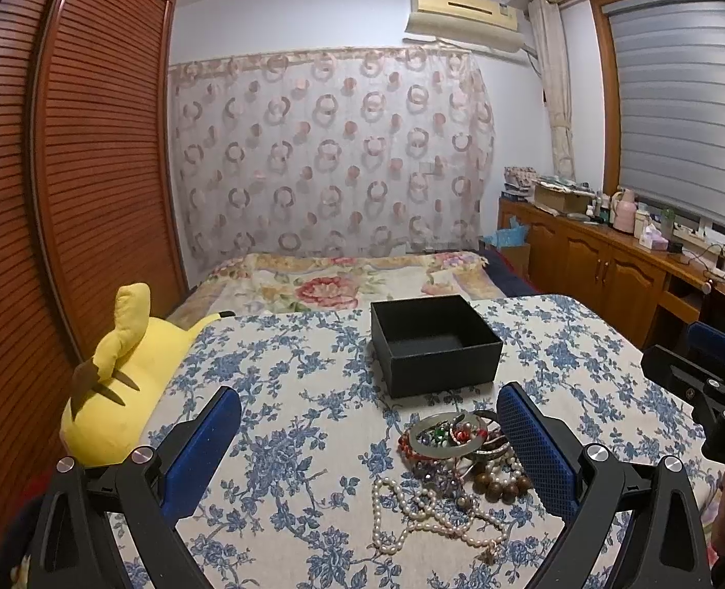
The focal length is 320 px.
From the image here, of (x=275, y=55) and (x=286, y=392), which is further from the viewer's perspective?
(x=275, y=55)

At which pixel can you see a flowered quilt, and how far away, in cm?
(329, 288), 130.7 cm

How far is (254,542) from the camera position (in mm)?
176

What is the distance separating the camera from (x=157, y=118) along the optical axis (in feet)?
3.08

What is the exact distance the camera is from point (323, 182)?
2083 mm

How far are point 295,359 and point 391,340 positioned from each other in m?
0.13

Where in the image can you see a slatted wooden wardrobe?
[61, 206]

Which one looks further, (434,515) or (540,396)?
(540,396)

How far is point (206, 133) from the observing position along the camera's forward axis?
5.965 feet

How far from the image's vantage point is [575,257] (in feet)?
4.85

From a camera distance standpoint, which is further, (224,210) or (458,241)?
(458,241)

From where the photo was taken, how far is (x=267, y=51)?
165.0 cm

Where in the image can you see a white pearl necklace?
[421,514]

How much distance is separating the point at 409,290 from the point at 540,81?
87.33 inches

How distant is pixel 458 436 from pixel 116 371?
61.2 cm

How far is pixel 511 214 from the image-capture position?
83.02 inches

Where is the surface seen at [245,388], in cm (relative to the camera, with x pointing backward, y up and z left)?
(-34.7, -11.1, 14.0)

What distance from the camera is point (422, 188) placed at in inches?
85.18

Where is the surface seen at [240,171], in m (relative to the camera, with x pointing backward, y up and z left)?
(-1.974, 0.856, 0.851)

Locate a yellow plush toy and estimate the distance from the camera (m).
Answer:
(123,375), 0.473 m

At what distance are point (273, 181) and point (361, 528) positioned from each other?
2.17 meters
